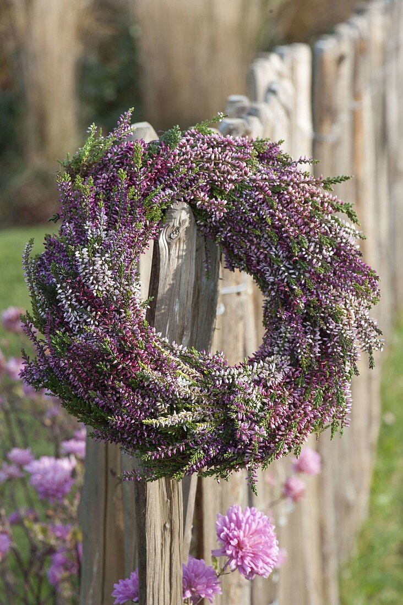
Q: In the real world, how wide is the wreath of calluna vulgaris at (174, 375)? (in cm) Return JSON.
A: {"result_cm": 29.3}
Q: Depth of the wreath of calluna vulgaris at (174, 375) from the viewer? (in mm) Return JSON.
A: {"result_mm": 818}
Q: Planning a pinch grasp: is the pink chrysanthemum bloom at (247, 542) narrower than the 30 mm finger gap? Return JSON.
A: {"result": false}
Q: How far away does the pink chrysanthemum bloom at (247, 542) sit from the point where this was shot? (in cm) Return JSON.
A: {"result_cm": 86.9}
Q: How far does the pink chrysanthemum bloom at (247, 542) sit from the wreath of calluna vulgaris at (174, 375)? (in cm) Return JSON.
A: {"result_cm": 16.0}
